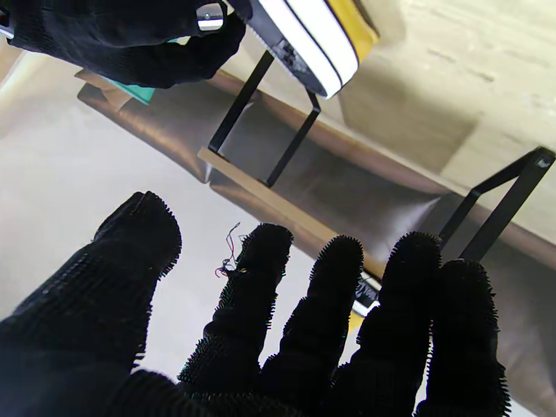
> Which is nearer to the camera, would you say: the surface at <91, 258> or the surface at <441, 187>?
surface at <91, 258>
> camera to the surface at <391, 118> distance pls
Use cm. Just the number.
41.5
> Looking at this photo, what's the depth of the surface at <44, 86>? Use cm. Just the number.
75.6
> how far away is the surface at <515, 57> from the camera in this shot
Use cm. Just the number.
20.3
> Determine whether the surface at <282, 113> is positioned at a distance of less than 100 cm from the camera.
yes
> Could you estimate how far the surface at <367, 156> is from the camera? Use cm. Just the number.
56.4
